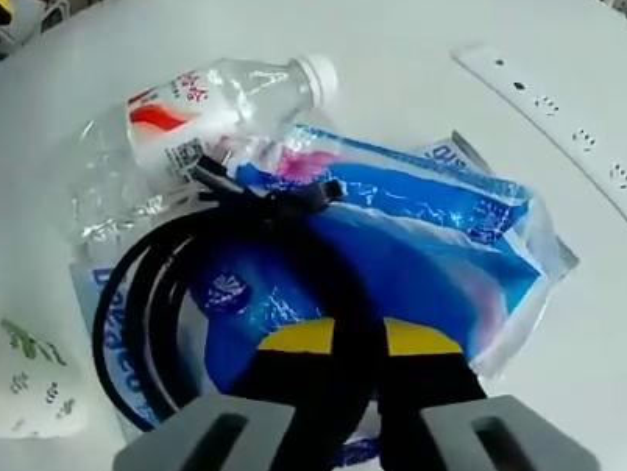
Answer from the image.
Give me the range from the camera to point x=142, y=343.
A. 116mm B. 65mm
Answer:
A. 116mm
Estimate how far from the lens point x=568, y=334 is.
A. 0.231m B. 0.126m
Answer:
B. 0.126m
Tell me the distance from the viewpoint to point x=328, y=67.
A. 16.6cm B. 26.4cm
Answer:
A. 16.6cm
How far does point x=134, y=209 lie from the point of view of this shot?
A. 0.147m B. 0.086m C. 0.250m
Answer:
A. 0.147m
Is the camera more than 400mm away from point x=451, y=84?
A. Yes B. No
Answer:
B. No
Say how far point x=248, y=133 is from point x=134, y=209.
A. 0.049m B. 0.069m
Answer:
B. 0.069m
